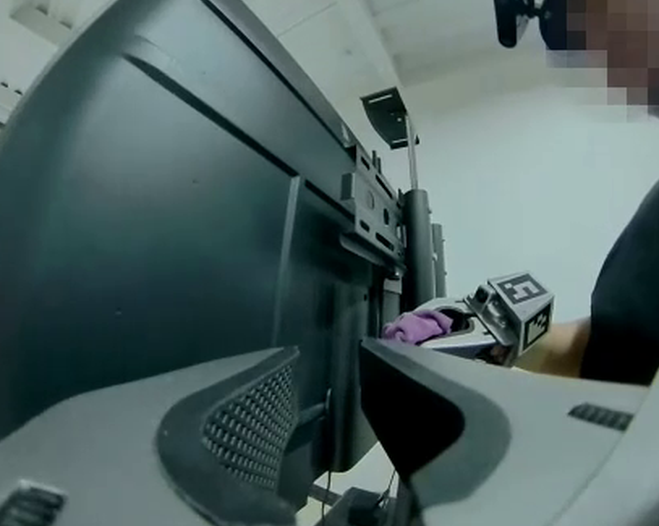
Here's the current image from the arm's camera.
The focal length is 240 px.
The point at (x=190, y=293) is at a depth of 187 mm.
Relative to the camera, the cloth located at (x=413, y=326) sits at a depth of 268 mm.
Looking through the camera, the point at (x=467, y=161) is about 1207 mm away.
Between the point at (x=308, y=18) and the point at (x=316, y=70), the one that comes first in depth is the point at (x=308, y=18).
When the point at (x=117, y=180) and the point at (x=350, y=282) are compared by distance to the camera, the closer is the point at (x=117, y=180).
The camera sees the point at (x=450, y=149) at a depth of 1256 mm.
